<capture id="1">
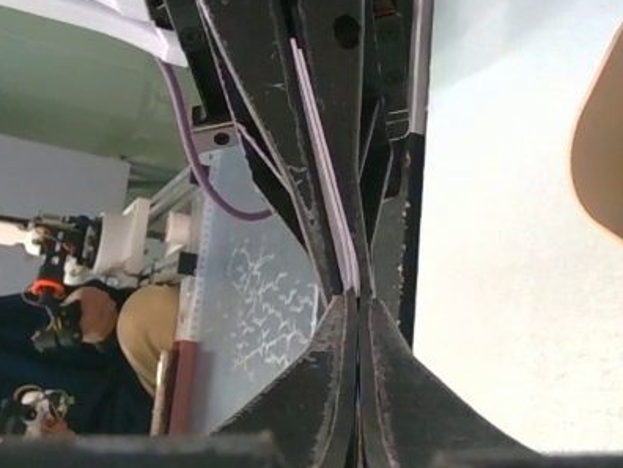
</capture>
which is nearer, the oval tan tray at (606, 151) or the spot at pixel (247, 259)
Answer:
the oval tan tray at (606, 151)
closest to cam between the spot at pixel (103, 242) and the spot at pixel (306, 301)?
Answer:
the spot at pixel (306, 301)
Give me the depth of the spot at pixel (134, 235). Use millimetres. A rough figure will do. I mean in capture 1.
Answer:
1160 mm
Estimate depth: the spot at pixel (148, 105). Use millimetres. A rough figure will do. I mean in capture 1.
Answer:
2074 mm
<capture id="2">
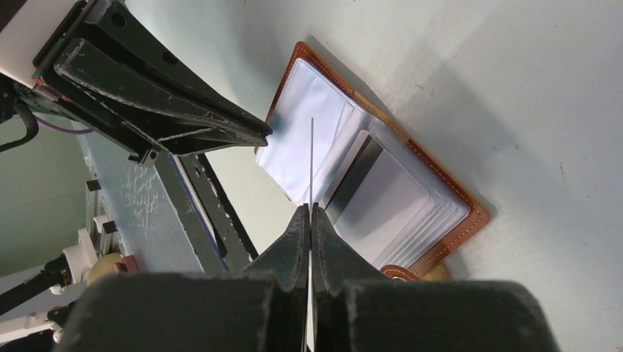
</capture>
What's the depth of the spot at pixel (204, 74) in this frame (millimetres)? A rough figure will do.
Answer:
317 mm
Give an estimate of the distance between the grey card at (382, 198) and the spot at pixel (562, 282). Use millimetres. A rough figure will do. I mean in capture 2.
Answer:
89 mm
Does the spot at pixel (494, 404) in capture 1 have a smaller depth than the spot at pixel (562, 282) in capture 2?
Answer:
no
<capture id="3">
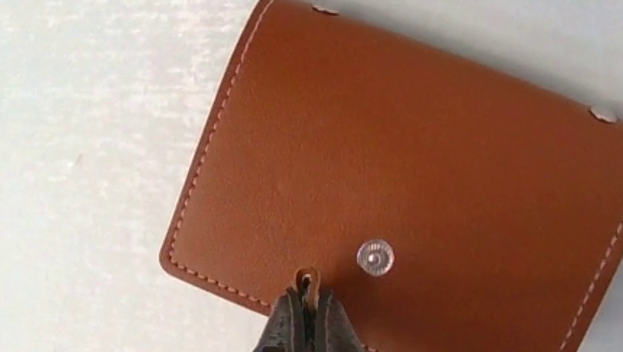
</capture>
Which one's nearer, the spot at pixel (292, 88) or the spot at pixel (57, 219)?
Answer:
the spot at pixel (292, 88)
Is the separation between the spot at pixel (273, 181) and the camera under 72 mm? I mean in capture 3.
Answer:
no
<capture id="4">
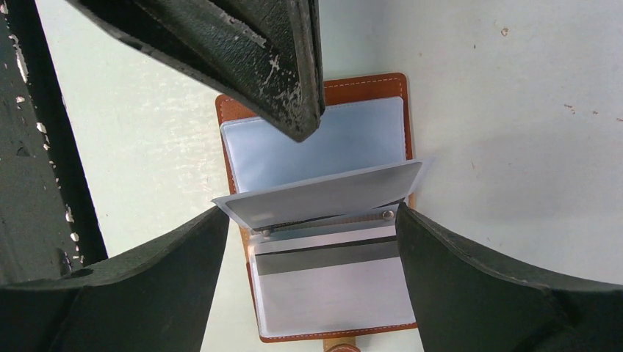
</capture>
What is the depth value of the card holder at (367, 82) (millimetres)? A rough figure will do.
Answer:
170 mm
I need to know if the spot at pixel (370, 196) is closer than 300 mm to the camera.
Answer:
yes
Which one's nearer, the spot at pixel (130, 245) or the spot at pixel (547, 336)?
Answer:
the spot at pixel (547, 336)
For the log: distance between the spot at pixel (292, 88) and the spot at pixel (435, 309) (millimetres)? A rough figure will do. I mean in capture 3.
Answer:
63 mm
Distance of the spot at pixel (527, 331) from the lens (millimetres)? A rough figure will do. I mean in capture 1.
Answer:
334 mm
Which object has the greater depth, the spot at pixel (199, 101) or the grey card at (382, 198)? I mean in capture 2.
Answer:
the spot at pixel (199, 101)
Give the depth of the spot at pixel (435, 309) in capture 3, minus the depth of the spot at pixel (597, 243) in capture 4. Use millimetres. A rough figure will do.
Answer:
-48 mm
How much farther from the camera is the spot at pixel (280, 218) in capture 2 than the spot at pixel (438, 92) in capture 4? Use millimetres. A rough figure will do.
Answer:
103 mm
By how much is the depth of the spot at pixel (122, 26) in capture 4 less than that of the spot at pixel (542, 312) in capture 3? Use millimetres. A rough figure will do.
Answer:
55 mm
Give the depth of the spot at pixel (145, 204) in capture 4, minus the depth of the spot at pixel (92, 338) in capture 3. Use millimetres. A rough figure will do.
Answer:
-31 mm
